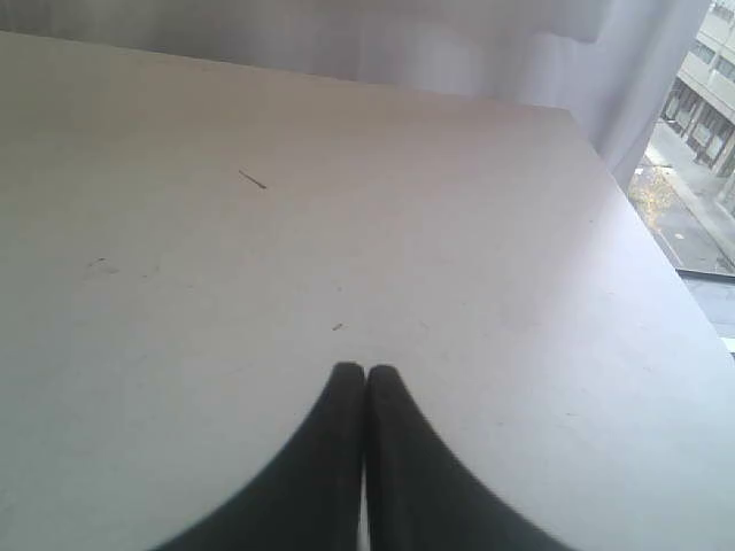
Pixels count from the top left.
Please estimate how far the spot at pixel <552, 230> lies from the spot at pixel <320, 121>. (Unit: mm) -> Approx. 247 millimetres.
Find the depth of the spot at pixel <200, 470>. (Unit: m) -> Approx. 0.230 metres.
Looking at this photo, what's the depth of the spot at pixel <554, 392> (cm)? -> Approx. 28.6 centimetres.
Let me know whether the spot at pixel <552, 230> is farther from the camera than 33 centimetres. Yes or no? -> Yes.
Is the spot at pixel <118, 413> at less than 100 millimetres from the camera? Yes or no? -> No.
